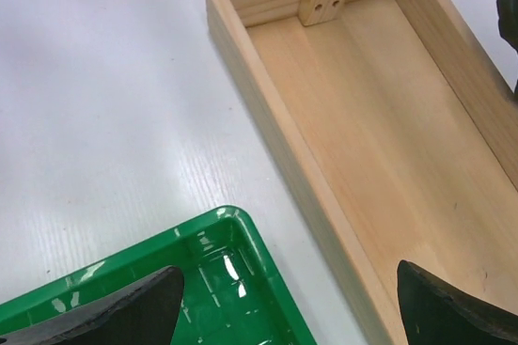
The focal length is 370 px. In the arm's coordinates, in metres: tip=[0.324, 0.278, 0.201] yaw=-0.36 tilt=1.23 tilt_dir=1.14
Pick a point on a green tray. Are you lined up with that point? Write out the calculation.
Green tray: at (242, 339)
Where the gripper would land, going straight down: (255, 318)
Gap right in the image: about -0.009 m
Gap up in the image: about -0.017 m
Image right, in the arm's axes = (cos(yaw), sin(yaw)) = (cos(-0.36), sin(-0.36)) = (0.936, -0.352)
Image up, in the arm's axes = (-sin(yaw), cos(yaw)) = (0.352, 0.936)
Move = gap right * image right + gap up * image up = -0.009 * (0.936, -0.352) + (-0.017) * (0.352, 0.936) = (-0.014, -0.013) m
Goal = tip + move = (0.324, 0.278) + (-0.014, -0.013) = (0.310, 0.265) m
Distance to move = sqrt((-0.014)^2 + (-0.013)^2) = 0.019 m
Lined up (within 0.02 m)? 0.019 < 0.02, so yes
